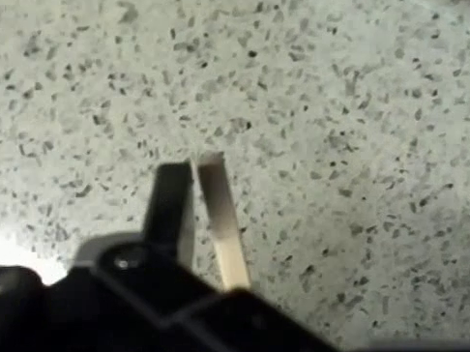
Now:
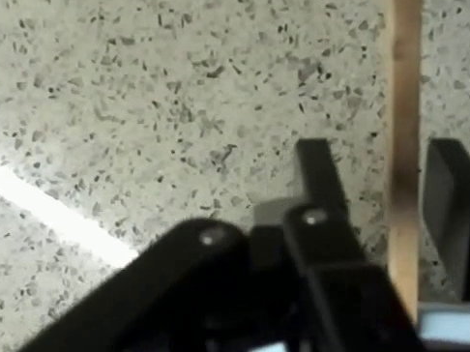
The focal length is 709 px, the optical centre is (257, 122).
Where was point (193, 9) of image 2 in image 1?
[52, 137]
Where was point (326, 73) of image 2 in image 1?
hidden
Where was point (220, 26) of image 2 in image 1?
[81, 150]
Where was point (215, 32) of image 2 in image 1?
[76, 156]
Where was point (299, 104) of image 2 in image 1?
hidden
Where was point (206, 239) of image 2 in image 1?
on the gripper
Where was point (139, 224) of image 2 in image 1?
hidden
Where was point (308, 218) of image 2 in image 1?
on the gripper
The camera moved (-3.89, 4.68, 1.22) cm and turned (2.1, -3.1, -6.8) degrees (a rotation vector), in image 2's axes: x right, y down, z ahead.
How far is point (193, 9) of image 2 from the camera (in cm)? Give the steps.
Same point in image 1: (52, 137)
Lens distortion: small
With the camera's turn undone = (52, 137) rotated by (-2.1, 3.1, 6.8) degrees = (91, 141)
Parallax in y = 141 - 9 = 132 px
Pixels from centre = 141 - 122 = 19 px
Depth = (focal length × move down - pixels from centre × move ahead) / parallax = (709 × 4.68 - 19 × 1.22) / 132 = (3318.12 - 23.18) / 132 = 3294.94 / 132 = 25.0 cm
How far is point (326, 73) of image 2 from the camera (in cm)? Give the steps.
Same point in image 1: hidden, so can't triangulate
Depth ≈ 25.2 cm
